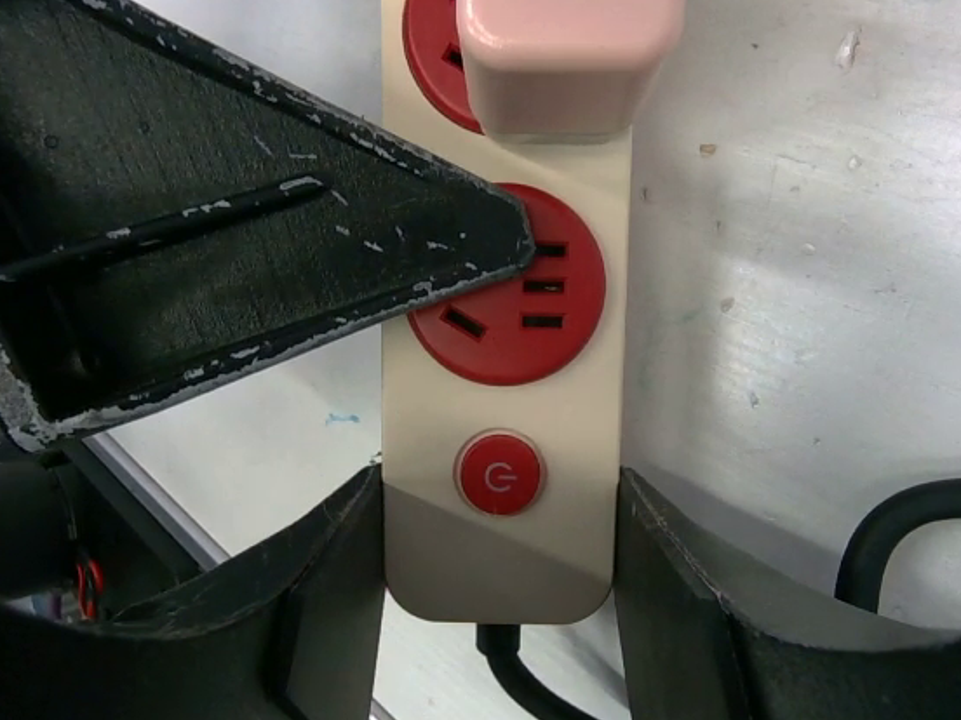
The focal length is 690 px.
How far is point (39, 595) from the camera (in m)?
0.32
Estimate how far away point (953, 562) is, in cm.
12.4
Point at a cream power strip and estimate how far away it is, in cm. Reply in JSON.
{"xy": [502, 454], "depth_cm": 13.4}
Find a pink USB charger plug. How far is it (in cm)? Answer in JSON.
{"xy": [564, 53], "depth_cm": 8.8}
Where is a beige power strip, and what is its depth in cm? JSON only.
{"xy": [460, 562], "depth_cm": 13.9}
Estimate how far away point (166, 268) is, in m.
0.10
